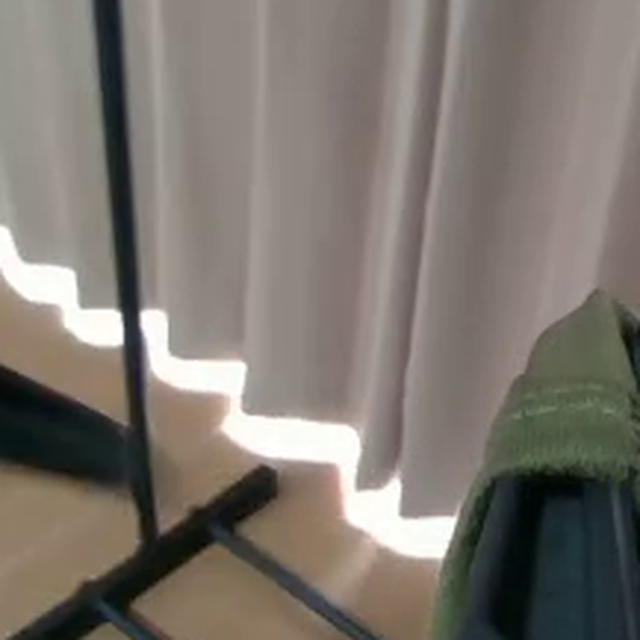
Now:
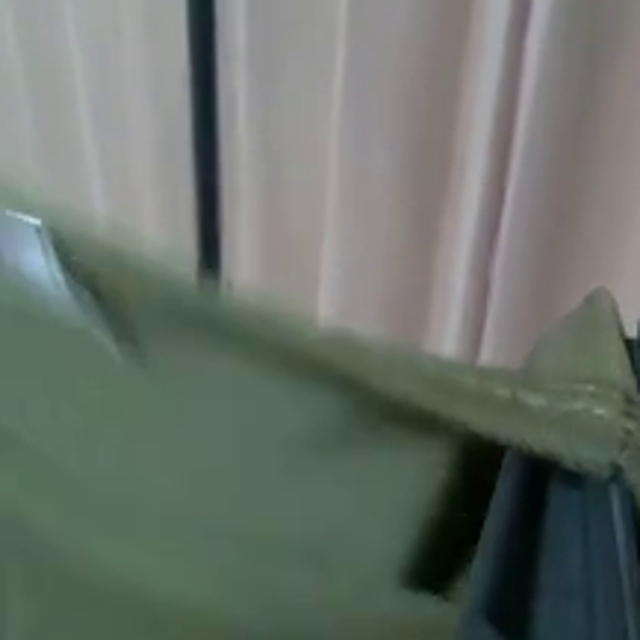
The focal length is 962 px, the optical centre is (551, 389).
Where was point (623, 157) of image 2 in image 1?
[550, 113]
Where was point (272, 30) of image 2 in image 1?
out of view
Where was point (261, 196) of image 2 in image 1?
[182, 160]
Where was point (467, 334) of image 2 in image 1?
[398, 296]
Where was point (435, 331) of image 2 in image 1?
[365, 294]
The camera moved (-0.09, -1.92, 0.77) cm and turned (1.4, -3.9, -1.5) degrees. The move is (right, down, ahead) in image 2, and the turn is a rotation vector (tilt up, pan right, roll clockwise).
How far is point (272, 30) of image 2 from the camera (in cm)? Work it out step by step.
In image 1: out of view, so can't triangulate
Estimated depth ~ 97.5 cm
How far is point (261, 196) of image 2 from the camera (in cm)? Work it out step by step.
In image 1: (182, 160)
Lens distortion: small
Without the rotation = (182, 160) rotated by (-1.4, 3.9, 1.5) degrees = (263, 181)
Parallax in y = 181 - 196 = -15 px
Pixels from centre = 181 - 389 = -208 px
Depth = (focal length * move down - pixels from centre * move ahead) / parallax = (962 * (-1.92) - (-208) * 0.77) / (-15) = (-1847.04 - (-160.16)) / (-15) = -1686.88 / (-15) = 112.5 cm
